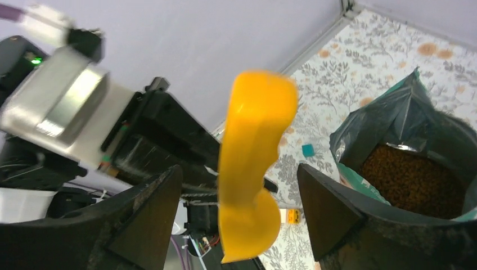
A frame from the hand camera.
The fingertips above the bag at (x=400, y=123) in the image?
no
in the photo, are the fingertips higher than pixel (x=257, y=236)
yes
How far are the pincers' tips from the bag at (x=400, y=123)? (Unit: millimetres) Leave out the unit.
234
